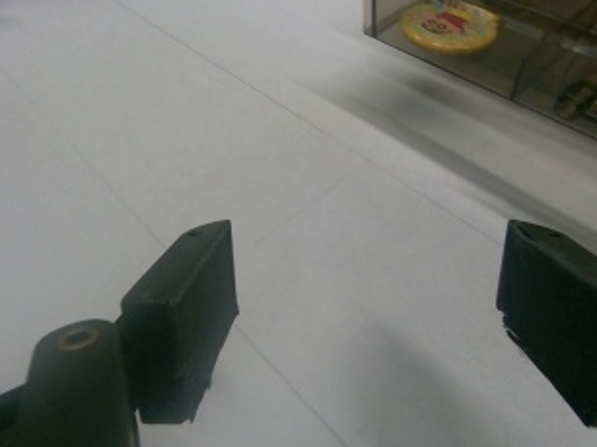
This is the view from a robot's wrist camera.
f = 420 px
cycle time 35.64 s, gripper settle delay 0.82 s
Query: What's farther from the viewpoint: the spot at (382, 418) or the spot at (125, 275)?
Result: I'd go with the spot at (125, 275).
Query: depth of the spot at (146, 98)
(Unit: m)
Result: The camera is 0.239 meters from the spot at (146, 98).
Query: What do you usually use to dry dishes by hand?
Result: A dish towel
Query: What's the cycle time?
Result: 35.64 s
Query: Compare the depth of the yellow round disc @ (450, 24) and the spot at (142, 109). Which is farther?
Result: It's the spot at (142, 109).
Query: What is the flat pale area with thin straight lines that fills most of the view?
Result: It's a light-coloured surface with thin seam lines, like a floor or tabletop.
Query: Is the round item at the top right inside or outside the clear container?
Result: Inside
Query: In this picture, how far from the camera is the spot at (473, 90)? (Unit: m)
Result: The camera is 0.221 meters from the spot at (473, 90).
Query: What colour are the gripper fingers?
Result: Black
